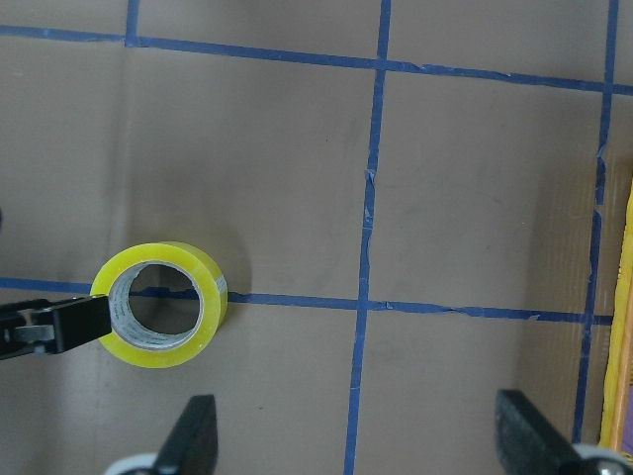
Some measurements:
Estimate the left/right move needed to align the gripper with the tape at <135, 343>.
a: right: 0.173 metres b: left: 0.173 metres
-> b
how far do the fingers have to go forward to get to the tape at <135, 343>
a: 0.235 metres b: 1.124 metres c: 0.107 metres d: 0.513 metres
-> a
